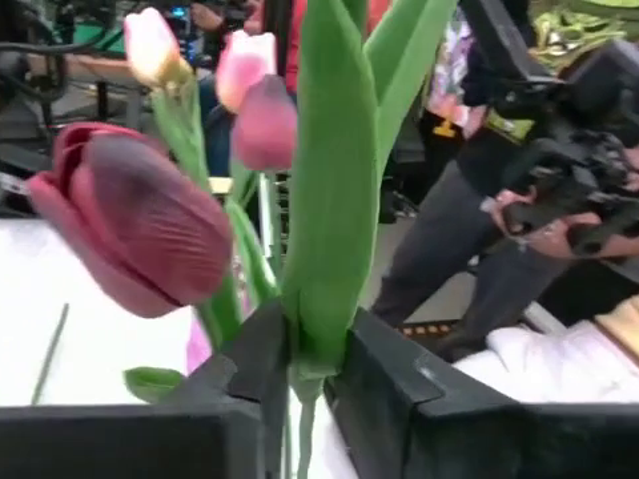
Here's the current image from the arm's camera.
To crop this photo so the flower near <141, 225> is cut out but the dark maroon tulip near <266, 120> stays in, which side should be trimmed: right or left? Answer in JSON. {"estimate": "left"}
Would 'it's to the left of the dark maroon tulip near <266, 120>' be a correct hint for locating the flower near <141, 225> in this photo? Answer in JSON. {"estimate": "yes"}
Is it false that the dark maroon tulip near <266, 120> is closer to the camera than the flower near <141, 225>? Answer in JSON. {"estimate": "yes"}
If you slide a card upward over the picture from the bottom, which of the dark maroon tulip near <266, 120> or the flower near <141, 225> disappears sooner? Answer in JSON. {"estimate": "the flower"}
